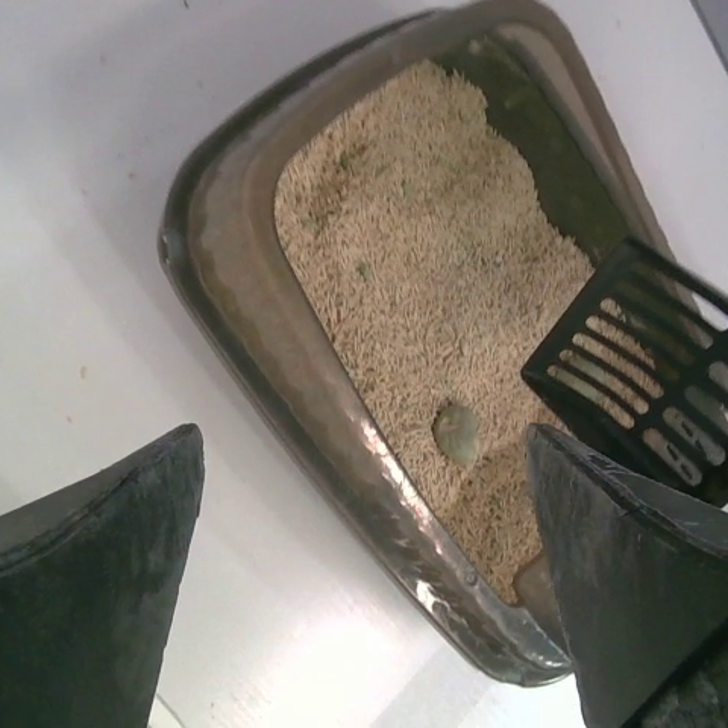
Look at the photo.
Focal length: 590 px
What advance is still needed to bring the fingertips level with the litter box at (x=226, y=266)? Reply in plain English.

Depth-wise, along the approach, the litter box at (x=226, y=266) lies in front of the fingers by 111 millimetres.

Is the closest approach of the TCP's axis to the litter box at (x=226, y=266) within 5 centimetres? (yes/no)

no

